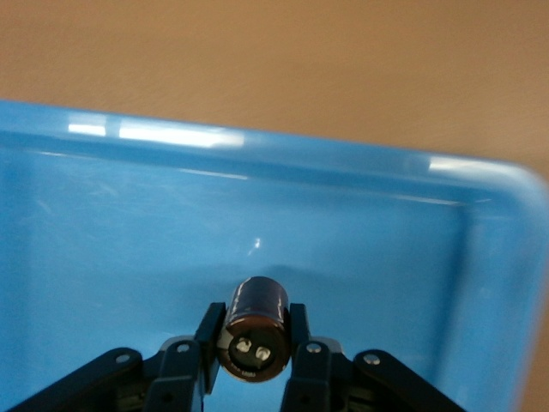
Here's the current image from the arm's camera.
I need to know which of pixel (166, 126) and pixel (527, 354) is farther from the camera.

pixel (527, 354)

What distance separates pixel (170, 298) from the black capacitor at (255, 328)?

8.6 centimetres

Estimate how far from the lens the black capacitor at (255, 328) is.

13.3 centimetres

